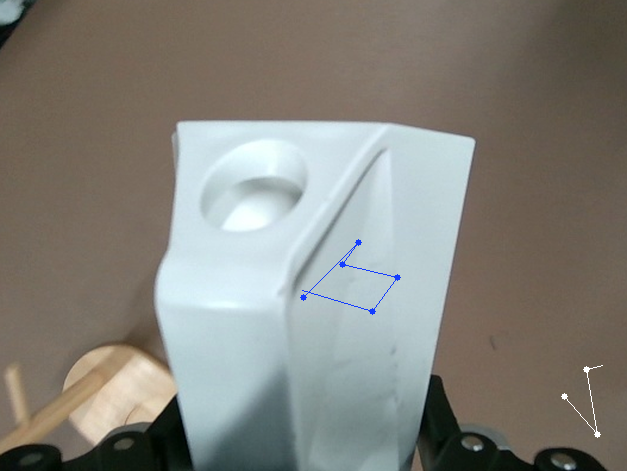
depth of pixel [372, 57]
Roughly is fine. About 54 cm from the camera.
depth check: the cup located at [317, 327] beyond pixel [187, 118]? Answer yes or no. no
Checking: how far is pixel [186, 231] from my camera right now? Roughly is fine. The camera is 9 cm from pixel [186, 231].
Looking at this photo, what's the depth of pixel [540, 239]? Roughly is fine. Estimated at 54 cm.
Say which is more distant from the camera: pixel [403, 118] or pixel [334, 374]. It would be pixel [403, 118].
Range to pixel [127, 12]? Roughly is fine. Depth: 55 cm.
